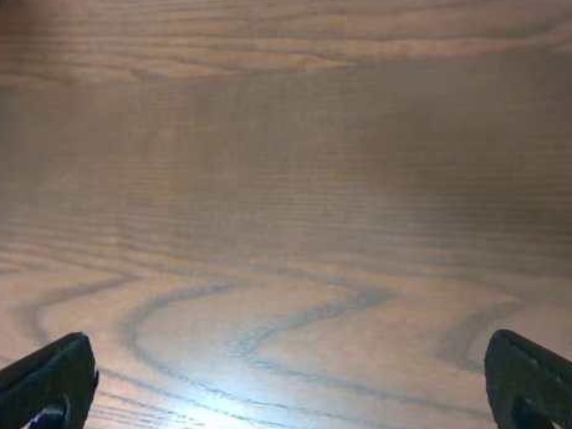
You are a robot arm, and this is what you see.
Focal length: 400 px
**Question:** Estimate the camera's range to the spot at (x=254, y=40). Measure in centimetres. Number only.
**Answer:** 35.4

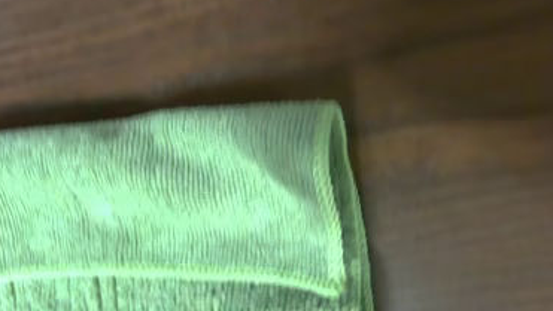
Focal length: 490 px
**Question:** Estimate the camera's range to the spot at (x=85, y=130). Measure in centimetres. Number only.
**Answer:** 18.1

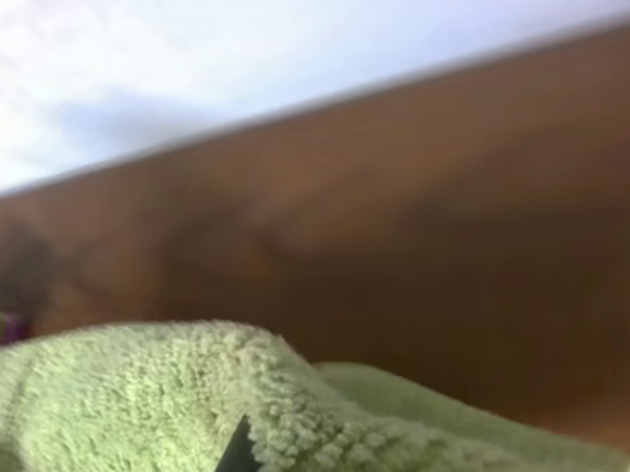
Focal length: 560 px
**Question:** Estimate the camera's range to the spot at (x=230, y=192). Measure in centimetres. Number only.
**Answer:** 42.3

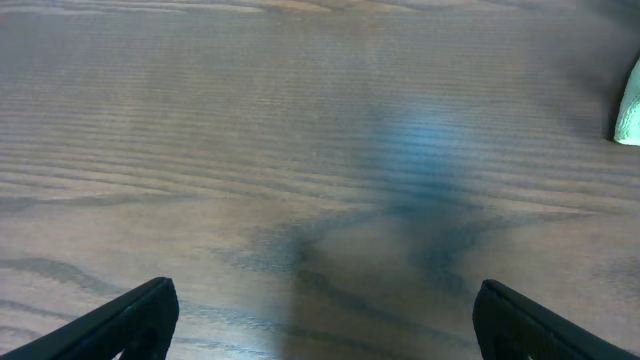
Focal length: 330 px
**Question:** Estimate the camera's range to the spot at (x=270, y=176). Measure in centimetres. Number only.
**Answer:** 22.4

